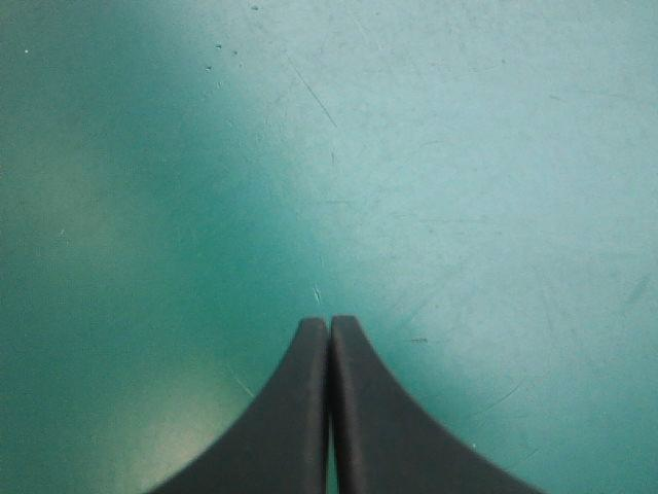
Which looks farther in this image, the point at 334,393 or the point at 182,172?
the point at 182,172

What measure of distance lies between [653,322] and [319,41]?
20.8 cm

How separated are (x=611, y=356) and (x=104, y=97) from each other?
0.287 m

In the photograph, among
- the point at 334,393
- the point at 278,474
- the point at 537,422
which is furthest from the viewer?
the point at 537,422

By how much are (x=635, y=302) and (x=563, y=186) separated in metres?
0.059

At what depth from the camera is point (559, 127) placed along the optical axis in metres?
0.244

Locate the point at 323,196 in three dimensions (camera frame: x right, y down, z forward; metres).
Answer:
(-0.001, -0.013, 0.257)

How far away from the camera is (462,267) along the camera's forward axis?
23.9 cm

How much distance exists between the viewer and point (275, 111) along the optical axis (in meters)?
0.270

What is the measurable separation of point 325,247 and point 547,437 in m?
0.128

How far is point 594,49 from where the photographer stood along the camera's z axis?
249mm

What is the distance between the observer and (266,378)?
24.3 cm

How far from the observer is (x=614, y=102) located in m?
0.242

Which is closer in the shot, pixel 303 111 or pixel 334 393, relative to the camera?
pixel 334 393

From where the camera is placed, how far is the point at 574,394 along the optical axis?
0.221 meters

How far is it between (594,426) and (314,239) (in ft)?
0.482

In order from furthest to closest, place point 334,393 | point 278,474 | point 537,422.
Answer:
point 537,422
point 334,393
point 278,474

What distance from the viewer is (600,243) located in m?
0.231

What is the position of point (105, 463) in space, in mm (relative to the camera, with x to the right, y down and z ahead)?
(-106, 117, 249)

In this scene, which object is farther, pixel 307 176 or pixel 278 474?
pixel 307 176

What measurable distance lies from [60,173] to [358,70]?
173 millimetres

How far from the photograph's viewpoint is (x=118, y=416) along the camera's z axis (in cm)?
25.2

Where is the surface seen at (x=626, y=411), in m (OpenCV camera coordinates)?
(0.127, 0.080, 0.216)
